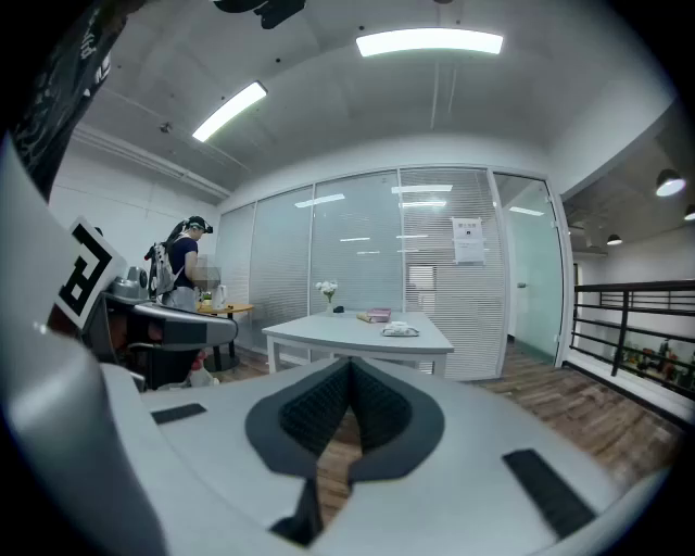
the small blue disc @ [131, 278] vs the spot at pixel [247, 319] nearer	Small blue disc not visible
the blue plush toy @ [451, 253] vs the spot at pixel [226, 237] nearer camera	Can't see any blue plush toy
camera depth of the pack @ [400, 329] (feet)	3
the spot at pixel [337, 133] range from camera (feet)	7
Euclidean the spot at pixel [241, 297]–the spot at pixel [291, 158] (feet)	8
